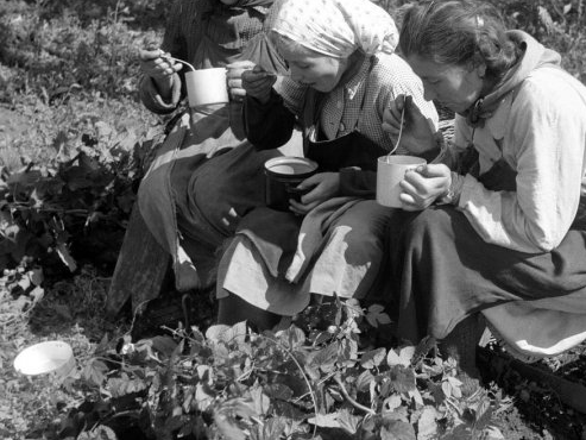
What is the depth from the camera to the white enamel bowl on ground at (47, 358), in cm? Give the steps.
Opposite edges: (13, 364), (73, 352)
Real size across the view ≈ 17.8 cm
Size in the image = sqrt((73 - 13)^2 + (364 - 352)^2) = 61 px
Focal length ≈ 1010 px
Distance from the camera = focal length * real size / size in the image = 1010 * 17.8 / 61 = 294.7 cm
